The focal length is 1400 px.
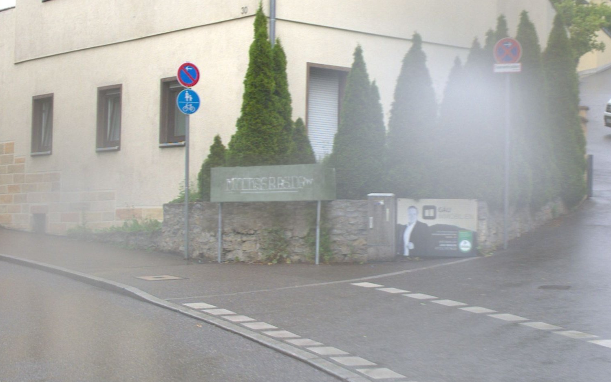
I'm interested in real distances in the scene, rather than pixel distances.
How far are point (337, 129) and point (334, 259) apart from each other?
169 inches

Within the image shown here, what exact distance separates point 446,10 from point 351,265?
7247 mm

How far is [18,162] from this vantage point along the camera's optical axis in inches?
1190

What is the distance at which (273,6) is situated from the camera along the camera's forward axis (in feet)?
74.0

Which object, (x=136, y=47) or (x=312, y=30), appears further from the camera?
(x=136, y=47)

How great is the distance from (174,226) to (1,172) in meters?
10.3

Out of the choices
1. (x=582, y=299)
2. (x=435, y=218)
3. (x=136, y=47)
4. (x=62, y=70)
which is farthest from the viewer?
(x=62, y=70)

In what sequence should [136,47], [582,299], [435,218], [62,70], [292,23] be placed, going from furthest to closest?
[62,70]
[136,47]
[292,23]
[435,218]
[582,299]

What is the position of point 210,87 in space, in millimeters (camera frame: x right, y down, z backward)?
(-1657, -1801, -24485)

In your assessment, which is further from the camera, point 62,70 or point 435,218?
point 62,70

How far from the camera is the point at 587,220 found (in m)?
23.7

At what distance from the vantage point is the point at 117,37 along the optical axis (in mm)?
27172

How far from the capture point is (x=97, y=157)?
27652mm

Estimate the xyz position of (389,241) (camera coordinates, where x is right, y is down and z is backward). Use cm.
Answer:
(123, 73, -2044)

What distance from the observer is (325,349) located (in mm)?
11998

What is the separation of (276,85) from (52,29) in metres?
9.15

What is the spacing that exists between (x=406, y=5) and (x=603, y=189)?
5138 millimetres

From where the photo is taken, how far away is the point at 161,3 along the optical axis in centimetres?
2592

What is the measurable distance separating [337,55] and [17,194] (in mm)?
9323

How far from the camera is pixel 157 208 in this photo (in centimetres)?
2593

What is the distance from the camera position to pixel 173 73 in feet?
83.9

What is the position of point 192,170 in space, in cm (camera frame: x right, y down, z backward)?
(-203, -36, -2499)

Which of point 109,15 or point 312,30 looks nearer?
point 312,30
